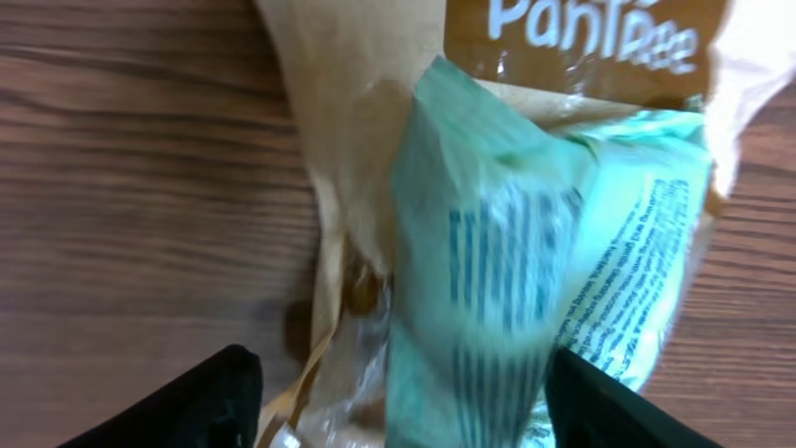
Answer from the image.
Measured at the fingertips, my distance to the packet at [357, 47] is 8 cm.
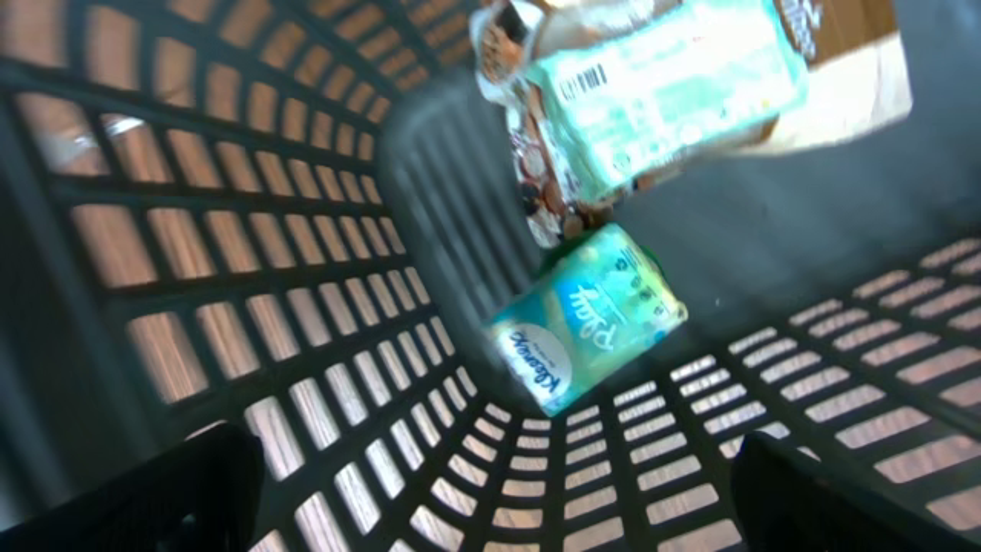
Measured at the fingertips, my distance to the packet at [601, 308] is 12 cm.
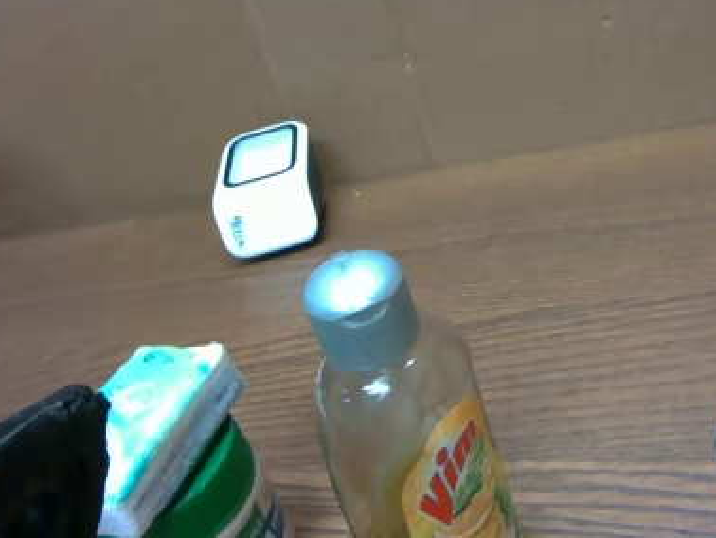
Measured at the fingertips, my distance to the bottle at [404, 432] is 10 cm.
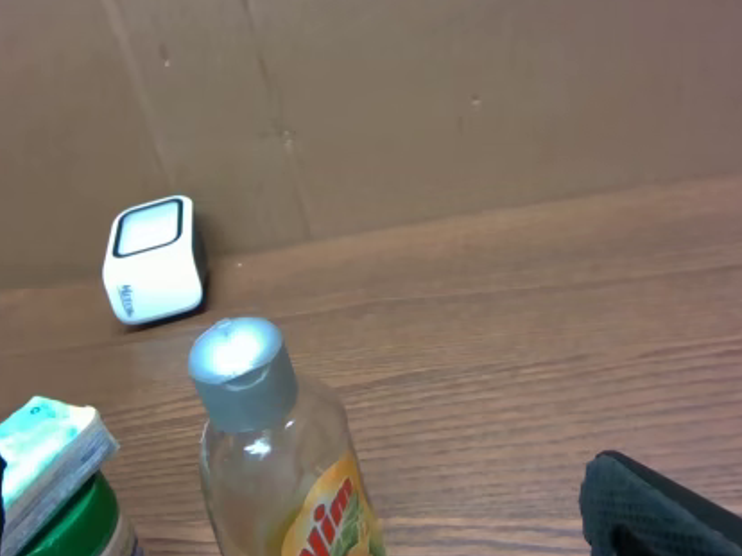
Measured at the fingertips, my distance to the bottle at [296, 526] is 11 cm.
